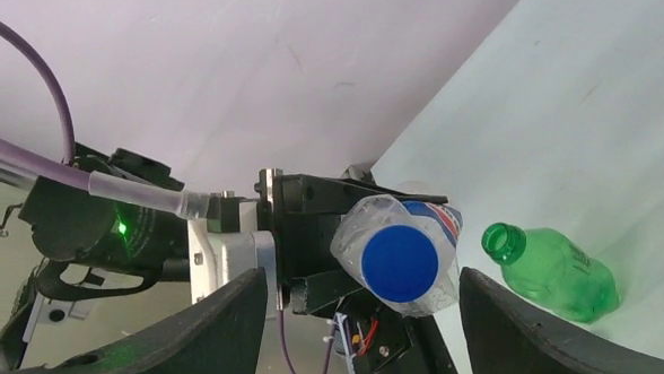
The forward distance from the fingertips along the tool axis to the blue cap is 14 millimetres.
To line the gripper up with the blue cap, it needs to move 14 millimetres to the right.
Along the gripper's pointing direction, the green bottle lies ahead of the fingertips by 107 millimetres.
